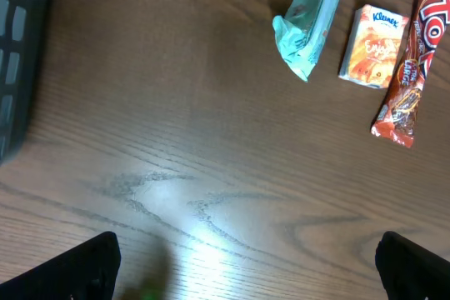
Relative to the jaws, the side-to-side position of the pale green packet at pixel (301, 28) is 0.05 meters to the right.
Measured left/right from the fingertips, the orange-and-white packet at pixel (370, 61) sits 0.13 meters to the right.
The fingertips would come level with the orange-and-white packet at pixel (370, 61) after a forward move of 0.22 meters.
